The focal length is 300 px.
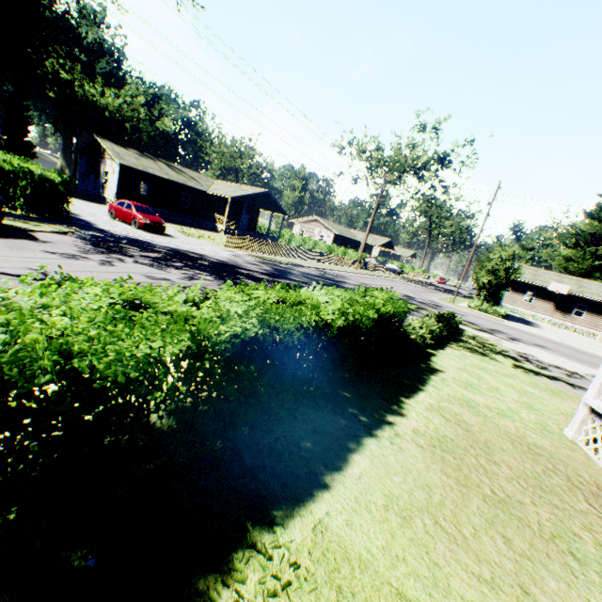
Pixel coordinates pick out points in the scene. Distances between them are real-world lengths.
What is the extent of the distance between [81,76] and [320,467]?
7658 cm

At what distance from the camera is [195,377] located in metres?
3.01

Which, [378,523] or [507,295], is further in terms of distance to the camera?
[507,295]

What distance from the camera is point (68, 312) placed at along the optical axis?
211 centimetres

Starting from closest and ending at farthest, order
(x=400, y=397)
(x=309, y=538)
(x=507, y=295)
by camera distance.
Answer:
(x=309, y=538)
(x=400, y=397)
(x=507, y=295)

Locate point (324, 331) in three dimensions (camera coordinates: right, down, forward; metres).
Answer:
(0.47, 0.63, 6.17)

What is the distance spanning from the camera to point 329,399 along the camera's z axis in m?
5.13

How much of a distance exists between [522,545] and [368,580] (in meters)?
2.19

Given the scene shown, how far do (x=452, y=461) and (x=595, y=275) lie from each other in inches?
2181

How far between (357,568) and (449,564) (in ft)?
3.37

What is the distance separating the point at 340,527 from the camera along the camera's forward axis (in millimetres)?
3090

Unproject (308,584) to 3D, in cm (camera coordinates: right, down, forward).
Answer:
(7, 236, 250)

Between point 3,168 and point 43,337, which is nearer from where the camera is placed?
point 43,337

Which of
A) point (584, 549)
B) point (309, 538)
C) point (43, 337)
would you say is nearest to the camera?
point (43, 337)

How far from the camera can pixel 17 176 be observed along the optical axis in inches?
524

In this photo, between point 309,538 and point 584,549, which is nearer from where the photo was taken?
point 309,538

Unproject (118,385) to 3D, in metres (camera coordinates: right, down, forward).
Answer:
(-1.36, 0.63, 2.24)

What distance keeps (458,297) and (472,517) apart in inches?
1670

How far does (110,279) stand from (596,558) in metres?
11.0

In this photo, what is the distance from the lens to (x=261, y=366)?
12.1 ft

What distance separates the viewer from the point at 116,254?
11828mm

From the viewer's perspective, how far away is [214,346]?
9.34 feet

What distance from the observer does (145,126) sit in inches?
2336
